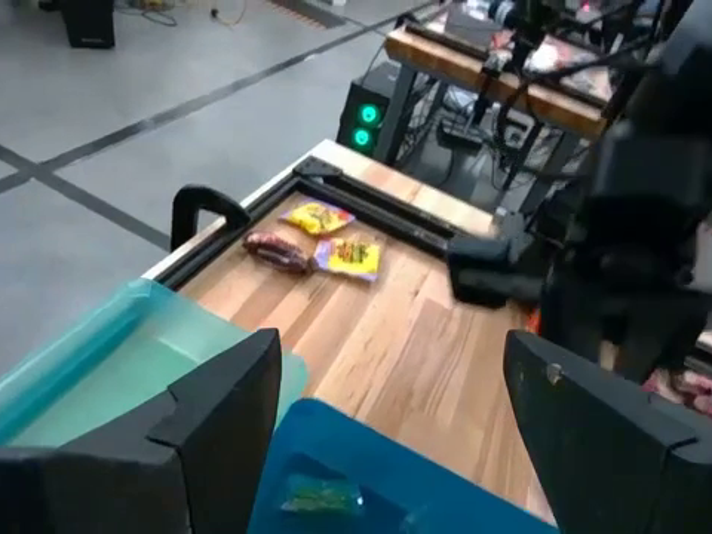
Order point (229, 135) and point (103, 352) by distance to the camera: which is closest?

Point (103, 352) is the nearer one.

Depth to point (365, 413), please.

18.5 inches, roughly.

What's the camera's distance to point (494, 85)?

I'd say 59.7 inches.

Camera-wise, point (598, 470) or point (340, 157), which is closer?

Point (598, 470) is closer.

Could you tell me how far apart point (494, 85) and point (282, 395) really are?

Roughly 55.0 inches in a straight line.

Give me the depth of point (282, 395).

The camera is 16.0 inches from point (282, 395).

